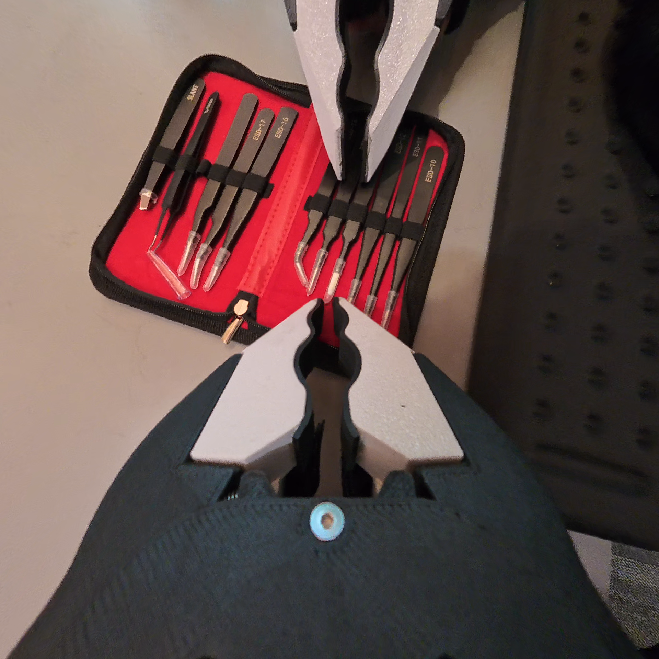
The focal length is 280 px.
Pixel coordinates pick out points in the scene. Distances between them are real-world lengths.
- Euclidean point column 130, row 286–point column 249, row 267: 2.5 in
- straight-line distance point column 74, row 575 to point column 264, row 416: 1.6 in
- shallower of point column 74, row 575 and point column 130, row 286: point column 74, row 575
